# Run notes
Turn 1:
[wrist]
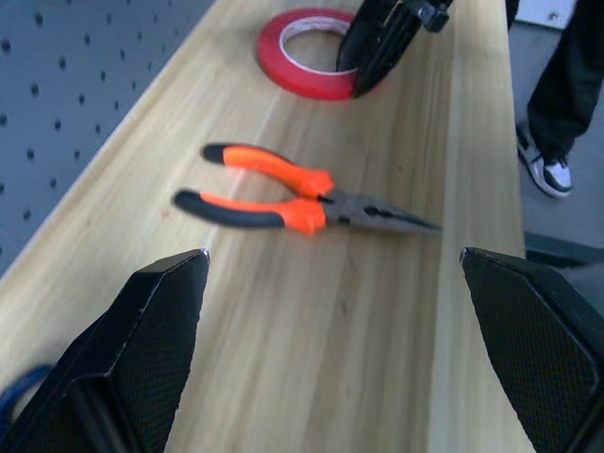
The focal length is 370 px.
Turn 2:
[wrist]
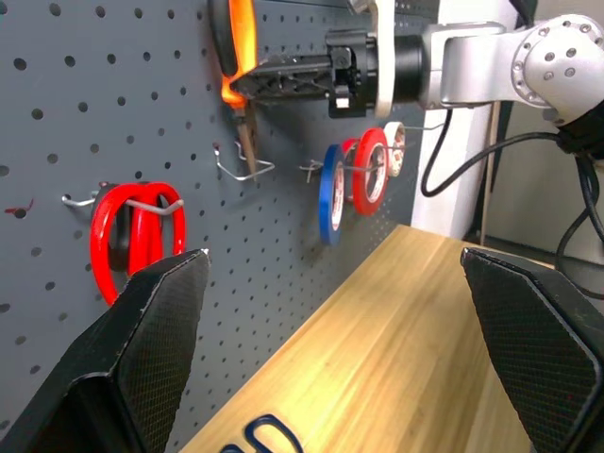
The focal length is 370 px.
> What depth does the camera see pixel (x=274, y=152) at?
Roughly 37.3 cm from the viewpoint.
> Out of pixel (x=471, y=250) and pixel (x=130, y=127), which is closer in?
It looks like pixel (x=471, y=250) is nearer.
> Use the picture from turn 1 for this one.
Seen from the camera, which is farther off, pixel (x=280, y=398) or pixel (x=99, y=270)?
That's pixel (x=99, y=270).
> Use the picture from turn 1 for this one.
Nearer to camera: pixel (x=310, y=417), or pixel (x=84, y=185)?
Pixel (x=310, y=417) is closest.
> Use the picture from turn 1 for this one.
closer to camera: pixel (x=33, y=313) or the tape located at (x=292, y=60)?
Pixel (x=33, y=313) is closer to the camera.
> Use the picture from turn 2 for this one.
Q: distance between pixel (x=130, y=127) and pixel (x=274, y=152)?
15.2 cm or so.
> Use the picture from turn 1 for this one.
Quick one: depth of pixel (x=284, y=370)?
Close to 18.6 cm.
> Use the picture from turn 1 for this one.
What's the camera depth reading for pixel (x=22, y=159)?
The camera is 20.0 cm from pixel (x=22, y=159).
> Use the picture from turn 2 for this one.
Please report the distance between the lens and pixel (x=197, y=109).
Looks like 28.8 cm.
